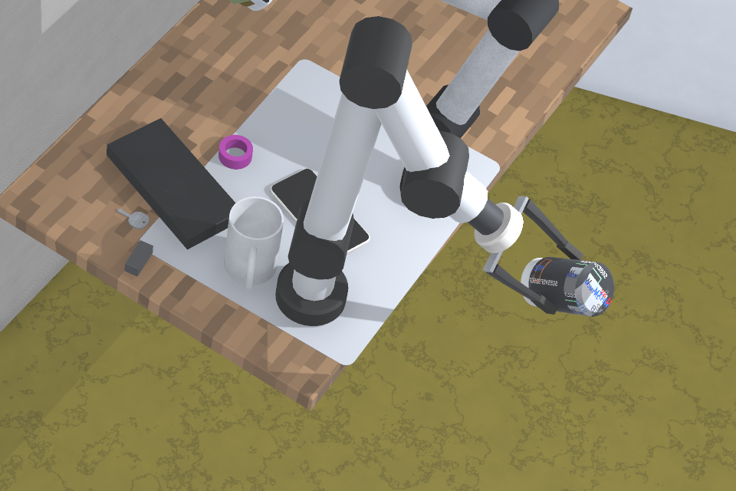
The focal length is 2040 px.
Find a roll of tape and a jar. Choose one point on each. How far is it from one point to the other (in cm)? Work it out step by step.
Roll of tape: at (233, 159), depth ≈ 291.5 cm
Jar: at (570, 285), depth ≈ 263.3 cm
Gap across the image ≈ 48.6 cm
Depth gap = 291.5 - 263.3 = 28.2 cm
Distance = √(gap across the image² + depth gap²) = √(48.6² + 28.2²) = 56.2 cm
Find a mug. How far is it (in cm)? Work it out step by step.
Pixel: (253, 241)
Opposite edges: (246, 287), (259, 197)
Size in the image = √((259 - 246)² + (287 - 197)²) = 91 px
Actual size ≈ 12.7 cm
Distance = focal length · actual size / size in the image = 2040 · 12.7 / 91 = 284.7 cm
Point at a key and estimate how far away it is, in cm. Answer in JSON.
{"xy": [136, 219], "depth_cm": 285.0}
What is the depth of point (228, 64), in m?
3.047
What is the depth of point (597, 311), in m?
2.647
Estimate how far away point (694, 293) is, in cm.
393.6
